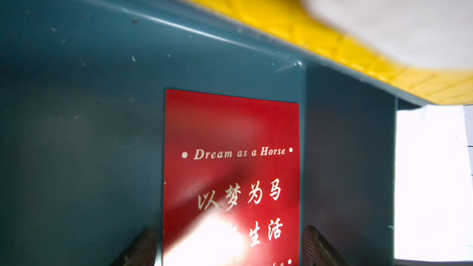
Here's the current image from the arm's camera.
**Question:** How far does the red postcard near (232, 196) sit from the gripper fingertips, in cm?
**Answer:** About 2.4cm from the red postcard near (232, 196).

